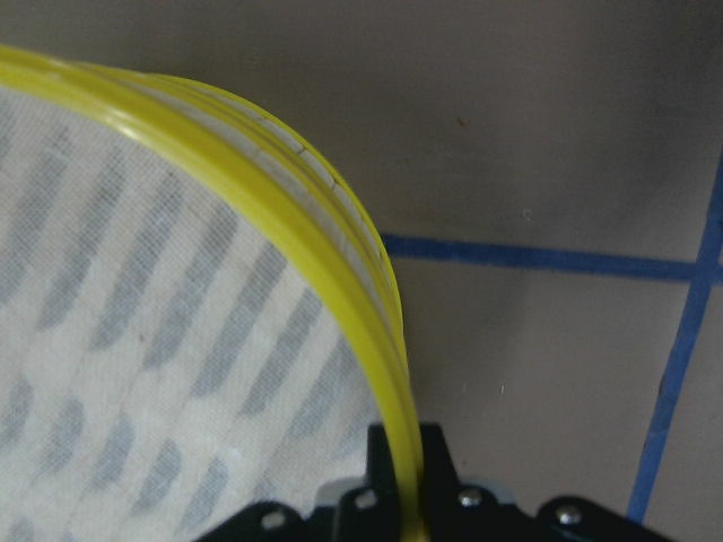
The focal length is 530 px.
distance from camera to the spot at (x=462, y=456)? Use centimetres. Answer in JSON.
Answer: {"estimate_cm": 26.3}
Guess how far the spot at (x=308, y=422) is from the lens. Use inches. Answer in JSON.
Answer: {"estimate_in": 6.0}
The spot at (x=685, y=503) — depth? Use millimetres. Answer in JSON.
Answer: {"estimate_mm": 270}
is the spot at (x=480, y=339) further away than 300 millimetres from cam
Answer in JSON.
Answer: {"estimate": false}
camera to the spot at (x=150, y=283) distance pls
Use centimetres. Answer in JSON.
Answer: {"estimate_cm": 14.5}
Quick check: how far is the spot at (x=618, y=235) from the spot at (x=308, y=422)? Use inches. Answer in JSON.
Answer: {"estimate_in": 6.5}
